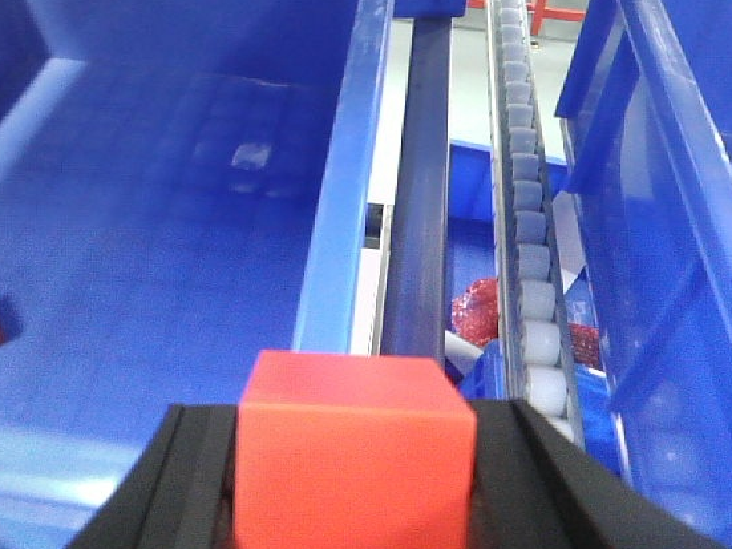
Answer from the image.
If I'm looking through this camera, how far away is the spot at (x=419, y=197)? 51.0 centimeters.
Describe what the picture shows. A gripper holds a bright red block above blue bins, with a metal track of white rollers running between them.
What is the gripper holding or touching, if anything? A red block
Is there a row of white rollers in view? Yes, a row of white rollers runs along a metal track.
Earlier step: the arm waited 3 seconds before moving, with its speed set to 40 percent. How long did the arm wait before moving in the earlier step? The arm waited 3 seconds before moving.
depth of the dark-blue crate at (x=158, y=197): 49.6 centimeters.
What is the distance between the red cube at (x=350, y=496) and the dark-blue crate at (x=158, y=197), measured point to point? 44.2 centimeters.
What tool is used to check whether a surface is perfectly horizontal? A spirit level
